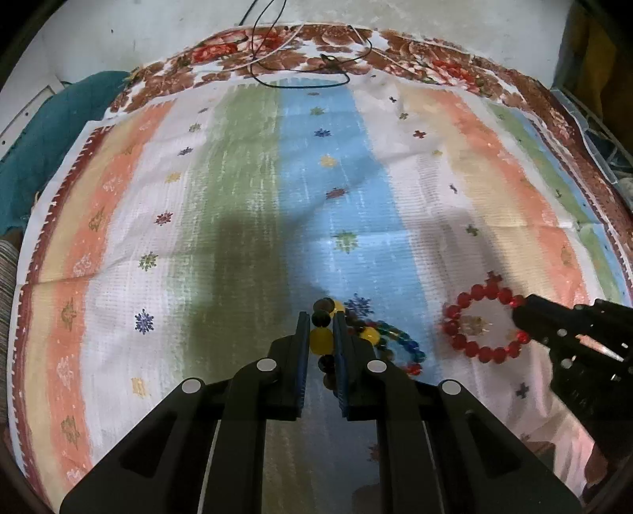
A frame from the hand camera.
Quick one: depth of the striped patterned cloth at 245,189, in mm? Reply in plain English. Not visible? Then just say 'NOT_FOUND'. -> From the viewpoint of this photo, the striped patterned cloth at 245,189 is 238mm away.
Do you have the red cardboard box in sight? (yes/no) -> No
